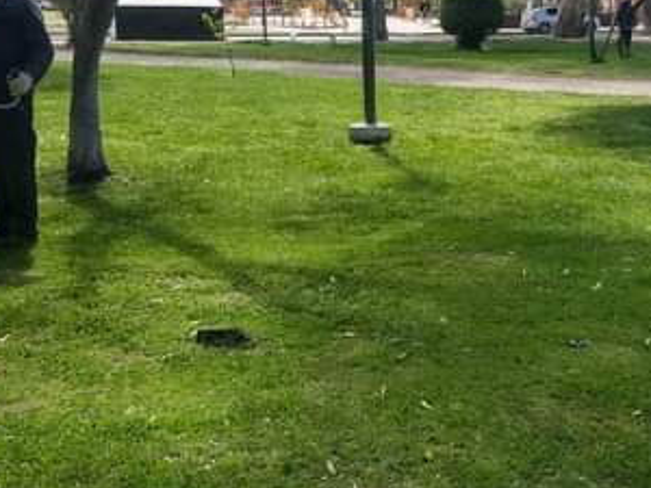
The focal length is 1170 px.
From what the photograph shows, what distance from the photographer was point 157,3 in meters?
37.5

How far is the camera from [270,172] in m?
10.1

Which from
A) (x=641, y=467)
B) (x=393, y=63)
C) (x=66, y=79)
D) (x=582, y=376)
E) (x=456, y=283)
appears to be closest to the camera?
(x=641, y=467)

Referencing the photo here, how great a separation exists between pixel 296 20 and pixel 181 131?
4434cm

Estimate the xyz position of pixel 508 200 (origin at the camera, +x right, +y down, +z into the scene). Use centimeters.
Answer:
(139, -33, 880)

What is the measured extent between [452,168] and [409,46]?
75.0ft

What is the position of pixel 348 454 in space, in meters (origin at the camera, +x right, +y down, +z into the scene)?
(0.08, 0.73, 4.08)

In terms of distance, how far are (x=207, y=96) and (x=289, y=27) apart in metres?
35.5

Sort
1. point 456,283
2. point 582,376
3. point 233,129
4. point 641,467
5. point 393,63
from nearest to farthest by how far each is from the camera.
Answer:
1. point 641,467
2. point 582,376
3. point 456,283
4. point 233,129
5. point 393,63

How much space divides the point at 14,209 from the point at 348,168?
3699 mm

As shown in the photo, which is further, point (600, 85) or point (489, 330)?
point (600, 85)

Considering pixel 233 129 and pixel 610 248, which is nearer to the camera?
pixel 610 248

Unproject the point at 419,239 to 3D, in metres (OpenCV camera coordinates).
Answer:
(0.61, -0.03, 7.47)

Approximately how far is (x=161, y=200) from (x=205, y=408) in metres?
4.51

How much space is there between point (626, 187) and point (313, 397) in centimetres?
556

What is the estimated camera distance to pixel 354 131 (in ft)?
38.8

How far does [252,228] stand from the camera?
7849 mm

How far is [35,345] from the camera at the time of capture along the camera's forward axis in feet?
17.5

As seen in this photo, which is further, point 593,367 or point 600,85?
point 600,85

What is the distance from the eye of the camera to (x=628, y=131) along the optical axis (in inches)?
530

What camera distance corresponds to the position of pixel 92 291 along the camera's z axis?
20.4ft

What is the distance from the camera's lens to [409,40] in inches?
1522

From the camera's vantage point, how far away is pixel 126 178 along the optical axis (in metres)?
9.74
